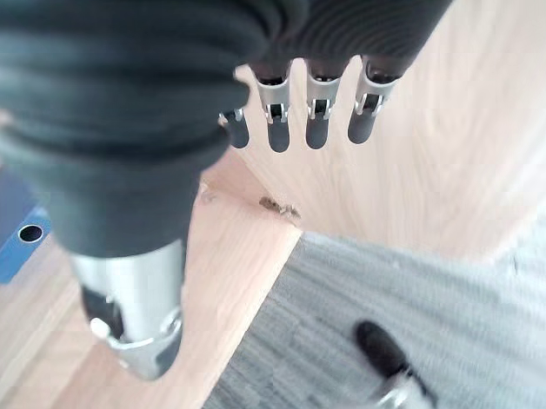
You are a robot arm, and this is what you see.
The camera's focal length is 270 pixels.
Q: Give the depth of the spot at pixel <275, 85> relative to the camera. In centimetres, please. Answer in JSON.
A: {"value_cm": 13.7}
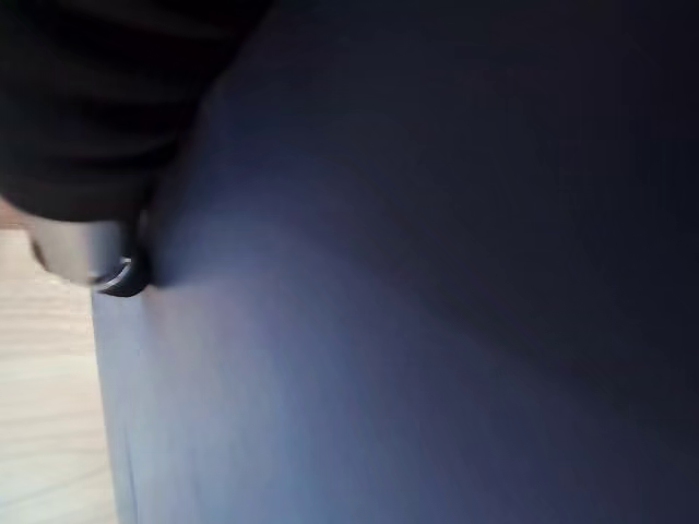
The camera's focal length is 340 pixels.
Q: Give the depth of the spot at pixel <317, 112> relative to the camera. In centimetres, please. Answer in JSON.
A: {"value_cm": 7.5}
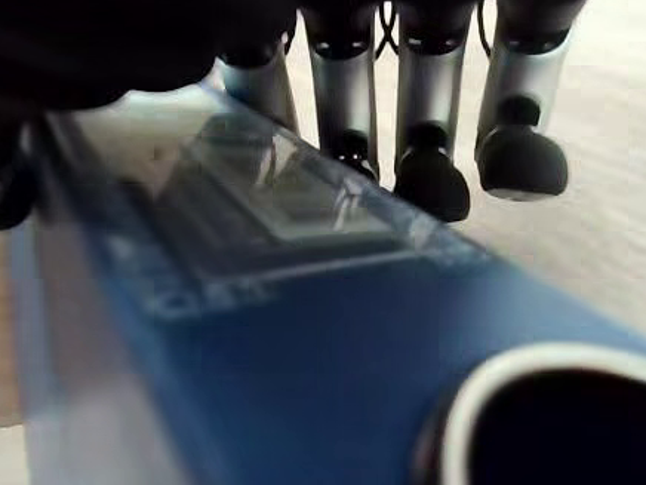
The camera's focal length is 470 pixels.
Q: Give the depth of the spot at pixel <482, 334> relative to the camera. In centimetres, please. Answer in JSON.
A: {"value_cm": 6.3}
